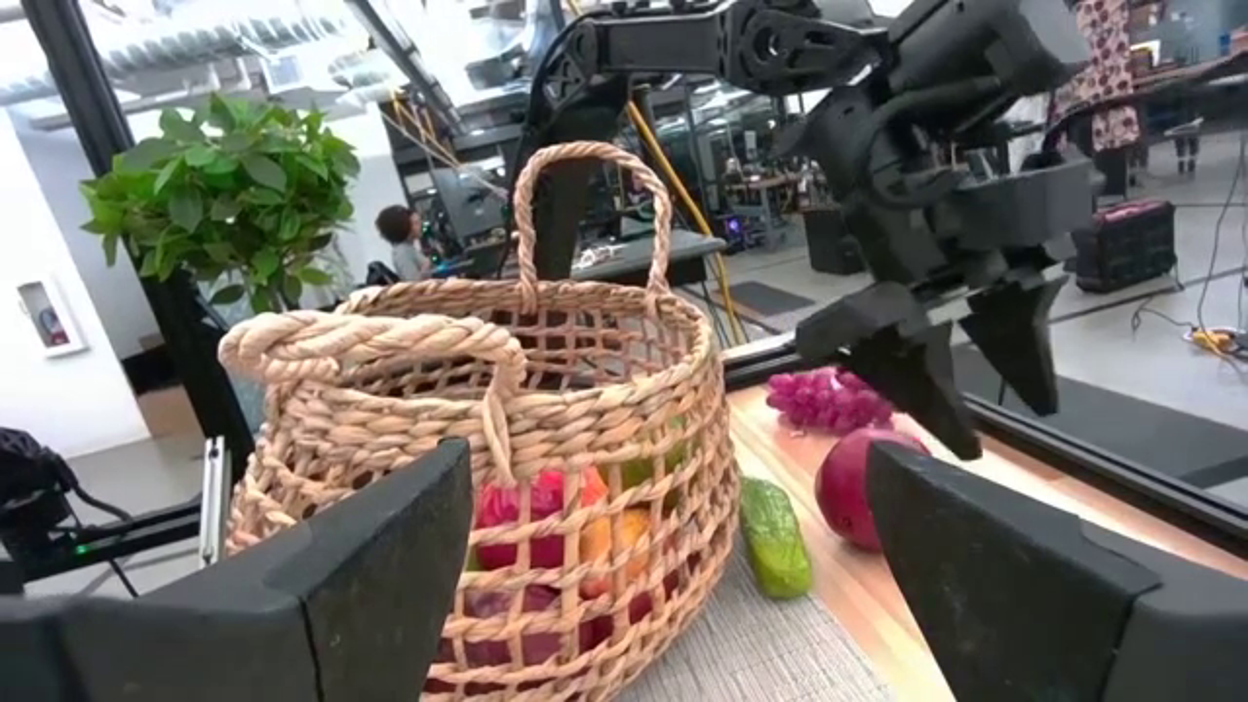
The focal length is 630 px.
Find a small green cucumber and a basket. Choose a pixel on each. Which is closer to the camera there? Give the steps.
Small green cucumber: at (777, 537), depth ≈ 40.4 cm
Basket: at (556, 433), depth ≈ 24.8 cm
Depths: 24.8 < 40.4
Closer to the camera: basket
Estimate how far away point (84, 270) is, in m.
4.126
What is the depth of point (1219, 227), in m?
3.800
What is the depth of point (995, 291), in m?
0.363
